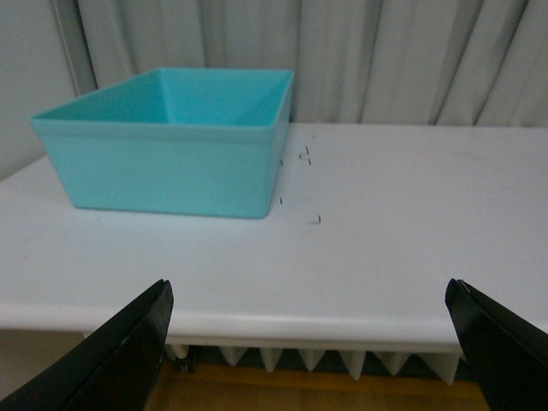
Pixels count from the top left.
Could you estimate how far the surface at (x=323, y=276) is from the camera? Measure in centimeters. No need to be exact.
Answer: approximately 32 centimeters
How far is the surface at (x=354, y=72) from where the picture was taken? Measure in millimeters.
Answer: approximately 578 millimeters
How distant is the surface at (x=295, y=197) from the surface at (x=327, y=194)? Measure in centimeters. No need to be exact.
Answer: approximately 4 centimeters
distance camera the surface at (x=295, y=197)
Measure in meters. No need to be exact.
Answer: approximately 0.44 meters
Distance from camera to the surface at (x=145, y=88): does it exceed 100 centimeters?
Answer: no
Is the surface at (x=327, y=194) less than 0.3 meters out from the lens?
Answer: no
